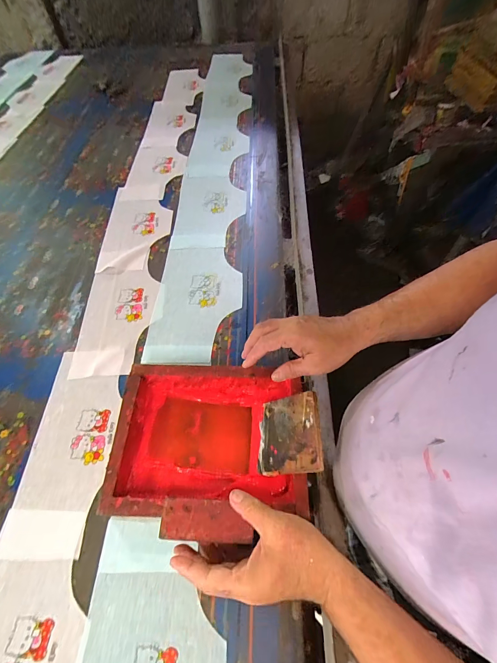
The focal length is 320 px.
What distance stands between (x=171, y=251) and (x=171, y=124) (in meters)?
0.529

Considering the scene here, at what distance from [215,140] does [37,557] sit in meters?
1.005

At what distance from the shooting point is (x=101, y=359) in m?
0.560

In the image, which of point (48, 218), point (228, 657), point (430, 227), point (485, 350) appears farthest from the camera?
point (430, 227)

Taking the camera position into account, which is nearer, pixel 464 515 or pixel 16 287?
pixel 464 515

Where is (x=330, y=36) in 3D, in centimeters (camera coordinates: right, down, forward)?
(54.8, -198.0, 213.4)

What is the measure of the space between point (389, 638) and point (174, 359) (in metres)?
0.439

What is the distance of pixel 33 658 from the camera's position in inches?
14.27

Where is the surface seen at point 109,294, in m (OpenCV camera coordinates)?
(-0.282, -0.074, 0.642)

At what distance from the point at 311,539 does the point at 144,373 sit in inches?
12.56

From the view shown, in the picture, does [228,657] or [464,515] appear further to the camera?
[228,657]

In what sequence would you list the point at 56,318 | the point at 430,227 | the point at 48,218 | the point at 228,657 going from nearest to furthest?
the point at 228,657 → the point at 56,318 → the point at 48,218 → the point at 430,227

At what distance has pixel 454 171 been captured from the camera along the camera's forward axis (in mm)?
1542

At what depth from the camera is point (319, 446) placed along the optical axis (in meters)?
0.406

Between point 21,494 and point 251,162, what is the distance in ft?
2.951

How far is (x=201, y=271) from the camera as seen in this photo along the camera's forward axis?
2.208 feet

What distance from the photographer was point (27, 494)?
450mm

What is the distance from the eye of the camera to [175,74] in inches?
42.21

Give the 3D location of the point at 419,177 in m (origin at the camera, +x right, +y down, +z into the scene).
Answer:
(0.895, -0.807, 1.669)

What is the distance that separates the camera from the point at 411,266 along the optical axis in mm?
2081

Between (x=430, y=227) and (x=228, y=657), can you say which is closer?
(x=228, y=657)

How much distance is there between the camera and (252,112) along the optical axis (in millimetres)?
1073

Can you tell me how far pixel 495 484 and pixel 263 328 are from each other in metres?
0.300
